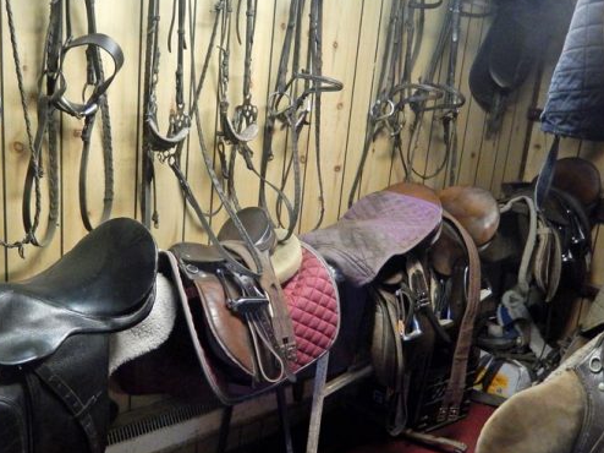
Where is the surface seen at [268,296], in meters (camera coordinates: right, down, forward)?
(-0.08, 0.17, 1.54)

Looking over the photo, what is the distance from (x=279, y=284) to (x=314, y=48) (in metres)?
0.82

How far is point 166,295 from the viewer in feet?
4.70

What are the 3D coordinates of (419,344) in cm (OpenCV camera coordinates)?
(36, 36, 200)

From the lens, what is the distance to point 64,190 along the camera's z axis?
1.61 metres

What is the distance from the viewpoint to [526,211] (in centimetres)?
265

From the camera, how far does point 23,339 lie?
108 centimetres

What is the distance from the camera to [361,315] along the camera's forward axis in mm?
1993

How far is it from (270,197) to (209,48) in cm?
59

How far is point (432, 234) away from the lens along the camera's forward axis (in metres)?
2.08

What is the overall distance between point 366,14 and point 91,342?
155 centimetres

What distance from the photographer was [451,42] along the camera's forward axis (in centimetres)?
253

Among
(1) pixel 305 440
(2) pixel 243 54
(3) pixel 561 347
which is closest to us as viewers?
(2) pixel 243 54

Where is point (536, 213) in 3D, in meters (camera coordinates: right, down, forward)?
(0.87, -0.04, 2.54)

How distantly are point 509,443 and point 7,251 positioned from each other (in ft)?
3.91

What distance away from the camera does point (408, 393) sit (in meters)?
2.33

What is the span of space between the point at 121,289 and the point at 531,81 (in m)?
2.44

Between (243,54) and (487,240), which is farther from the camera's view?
(487,240)

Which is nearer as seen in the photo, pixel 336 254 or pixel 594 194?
pixel 336 254

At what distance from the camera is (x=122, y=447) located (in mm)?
1750

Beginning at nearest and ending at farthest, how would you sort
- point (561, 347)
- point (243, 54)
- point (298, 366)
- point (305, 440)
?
point (298, 366)
point (243, 54)
point (305, 440)
point (561, 347)

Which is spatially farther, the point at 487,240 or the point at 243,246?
the point at 487,240

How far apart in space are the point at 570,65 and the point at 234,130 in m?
0.97
